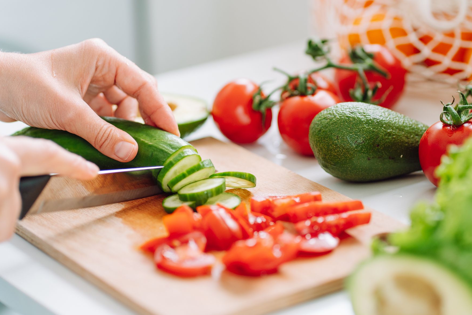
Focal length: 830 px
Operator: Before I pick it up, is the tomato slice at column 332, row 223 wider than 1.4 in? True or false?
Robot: false
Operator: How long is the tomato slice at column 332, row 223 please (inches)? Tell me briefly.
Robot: close to 2.3 in
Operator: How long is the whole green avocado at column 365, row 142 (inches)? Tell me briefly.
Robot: Maybe 3.8 in.
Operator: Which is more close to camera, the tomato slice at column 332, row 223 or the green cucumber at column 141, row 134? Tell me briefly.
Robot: Should be the tomato slice.
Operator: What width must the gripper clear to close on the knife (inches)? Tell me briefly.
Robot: 1.2 in
